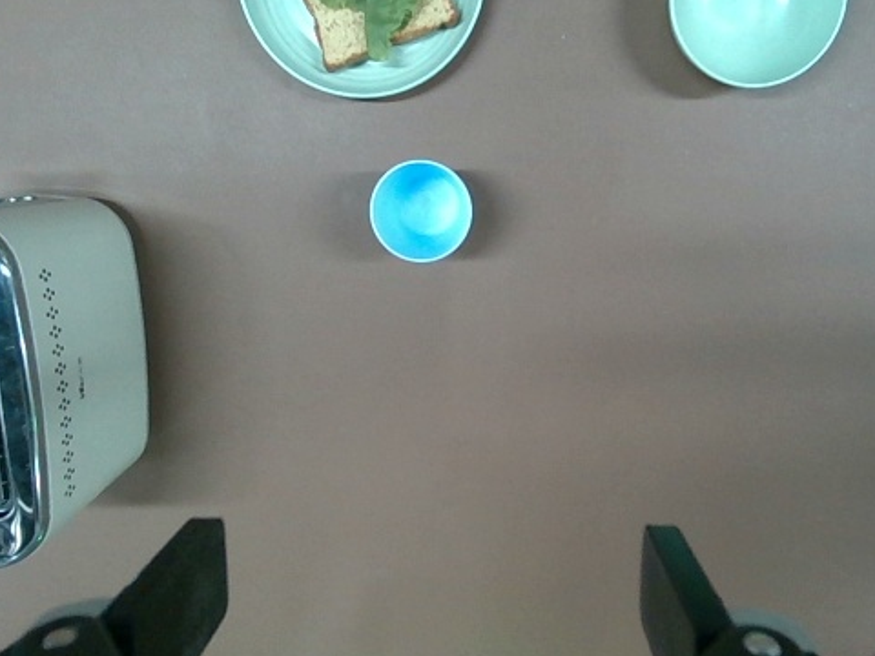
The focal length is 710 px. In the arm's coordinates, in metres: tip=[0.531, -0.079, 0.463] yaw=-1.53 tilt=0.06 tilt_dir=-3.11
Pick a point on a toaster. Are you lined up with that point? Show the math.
Toaster: at (19, 334)
Spot straight below the gripper: (468, 286)
Error right in the picture ≈ -0.288 m
Error up in the picture ≈ -0.001 m
Picture right, in the arm's axes = (cos(yaw), sin(yaw)) = (cos(-1.53), sin(-1.53)) = (0.041, -0.999)
Picture up, in the arm's axes = (-sin(yaw), cos(yaw)) = (0.999, 0.041)
Move = error right × picture right + error up × picture up = -0.288 × (0.041, -0.999) + (-0.001) × (0.999, 0.041) = (-0.013, 0.288) m
Target = tip + move = (0.531, -0.079) + (-0.013, 0.288) = (0.518, 0.209) m
Distance to move = √((-0.013)² + 0.288²) = 0.288 m
Lined up (within 0.02 m)? 0.288 ≥ 0.02, so no
